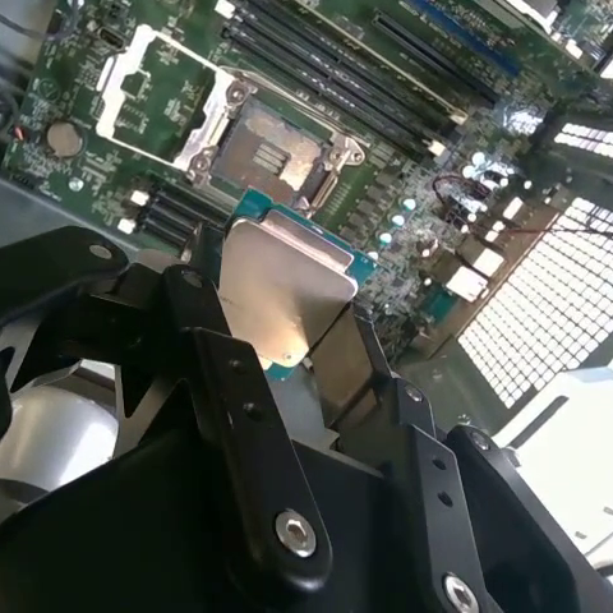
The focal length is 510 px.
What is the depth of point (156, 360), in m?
0.099
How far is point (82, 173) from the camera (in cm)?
31.8
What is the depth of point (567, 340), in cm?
25.2
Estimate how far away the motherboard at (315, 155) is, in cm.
32.2
